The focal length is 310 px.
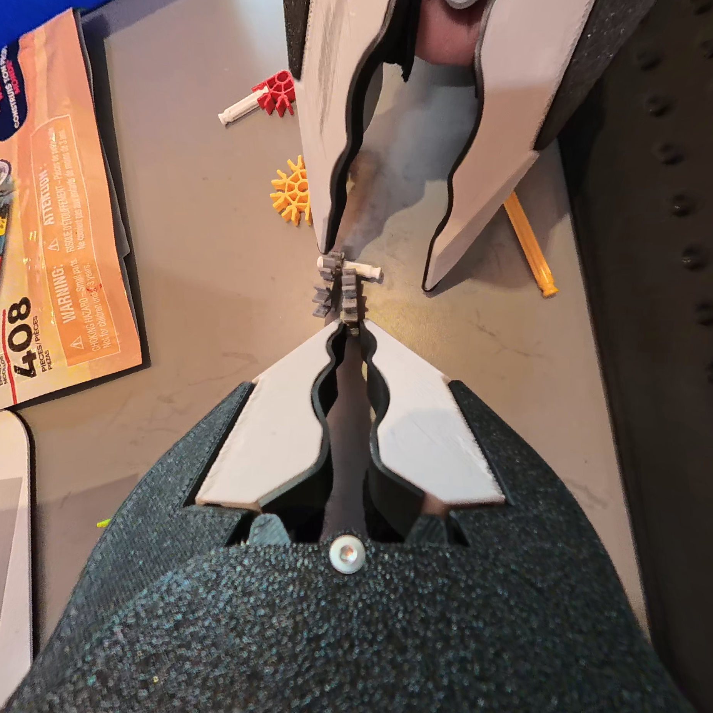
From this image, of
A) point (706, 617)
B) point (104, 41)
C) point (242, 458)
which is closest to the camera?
point (242, 458)

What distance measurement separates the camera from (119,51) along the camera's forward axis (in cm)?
20.7

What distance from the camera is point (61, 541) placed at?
0.17m

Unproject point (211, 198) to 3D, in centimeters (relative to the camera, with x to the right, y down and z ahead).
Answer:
(-8.5, -9.3, 18.1)

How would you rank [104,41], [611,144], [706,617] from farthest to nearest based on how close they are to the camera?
1. [104,41]
2. [611,144]
3. [706,617]

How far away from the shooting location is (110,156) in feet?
0.65

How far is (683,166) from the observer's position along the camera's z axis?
12.3 centimetres

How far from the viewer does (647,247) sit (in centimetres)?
12.3

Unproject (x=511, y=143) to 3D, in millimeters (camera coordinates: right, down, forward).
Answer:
(49, -68, 100)

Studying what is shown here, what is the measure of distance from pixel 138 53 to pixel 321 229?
0.658 ft

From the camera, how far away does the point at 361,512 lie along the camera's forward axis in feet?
0.48

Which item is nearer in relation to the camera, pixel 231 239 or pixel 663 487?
pixel 663 487

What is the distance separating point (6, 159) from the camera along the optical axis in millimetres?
196

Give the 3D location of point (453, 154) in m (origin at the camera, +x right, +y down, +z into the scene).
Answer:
(0.050, -0.104, 0.160)

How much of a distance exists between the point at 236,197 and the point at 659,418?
8.86 inches

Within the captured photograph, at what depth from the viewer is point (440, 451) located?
7.4cm

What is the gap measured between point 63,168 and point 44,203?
2.3 cm

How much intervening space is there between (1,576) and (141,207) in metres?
0.22

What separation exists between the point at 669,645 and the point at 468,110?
24.5 cm

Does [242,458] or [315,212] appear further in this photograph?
[315,212]

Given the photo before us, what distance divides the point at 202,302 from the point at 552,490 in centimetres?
17.8

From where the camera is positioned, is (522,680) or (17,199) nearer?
(522,680)

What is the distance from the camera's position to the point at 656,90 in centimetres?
12.8
